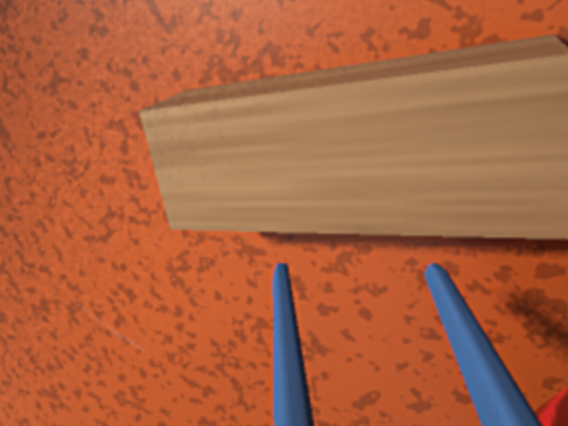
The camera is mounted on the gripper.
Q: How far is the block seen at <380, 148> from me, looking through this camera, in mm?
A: approximately 110mm
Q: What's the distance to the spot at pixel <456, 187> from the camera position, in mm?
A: approximately 109mm
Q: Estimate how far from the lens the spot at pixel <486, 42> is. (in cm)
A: approximately 11.8cm
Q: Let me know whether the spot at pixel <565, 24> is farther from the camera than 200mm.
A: no
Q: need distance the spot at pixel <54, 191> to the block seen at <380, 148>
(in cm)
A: approximately 14.2cm
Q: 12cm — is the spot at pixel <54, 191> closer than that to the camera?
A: no
